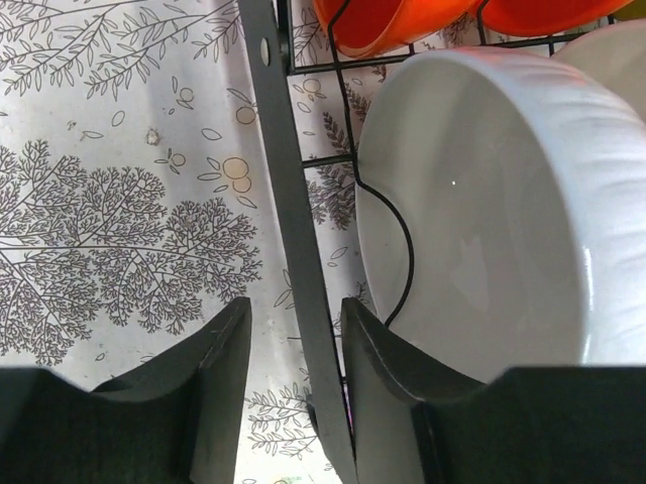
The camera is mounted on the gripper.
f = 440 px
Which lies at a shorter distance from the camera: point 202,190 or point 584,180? point 584,180
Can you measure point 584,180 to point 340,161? 12.1 cm
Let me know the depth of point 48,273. 17.0 cm
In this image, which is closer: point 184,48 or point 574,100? point 574,100
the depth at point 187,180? 18.4 cm
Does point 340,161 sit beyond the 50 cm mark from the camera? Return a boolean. false
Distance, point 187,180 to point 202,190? 0.7 cm
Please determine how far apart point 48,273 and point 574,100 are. 18.6 cm
